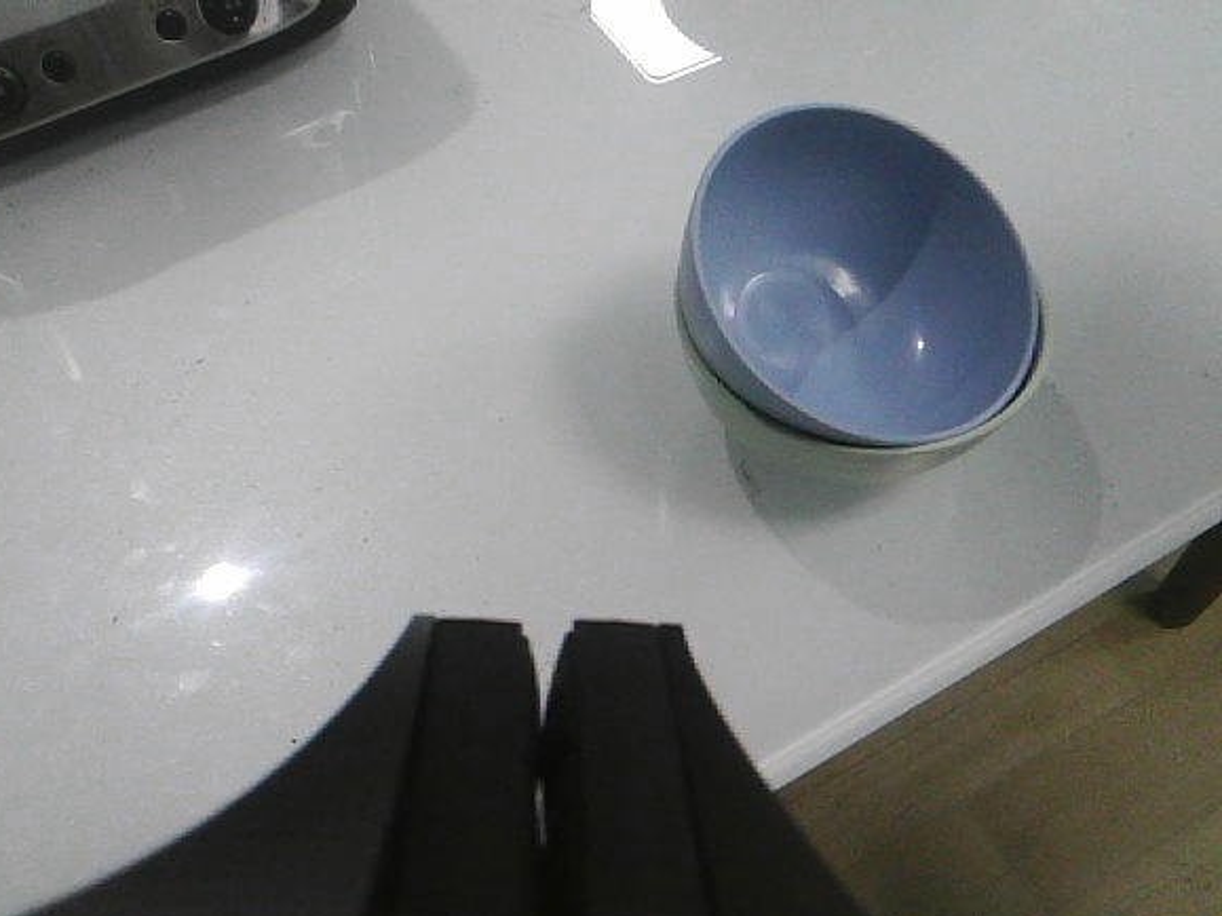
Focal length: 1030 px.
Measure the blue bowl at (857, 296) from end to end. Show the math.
Real span ≈ 13.2 cm
Opposite edges: (691, 217), (1035, 346)
Span in the image = √((1035 − 691)² + (346 − 217)²) = 367 px
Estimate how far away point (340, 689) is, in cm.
37.0
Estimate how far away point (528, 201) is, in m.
0.49
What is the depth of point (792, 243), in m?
0.42
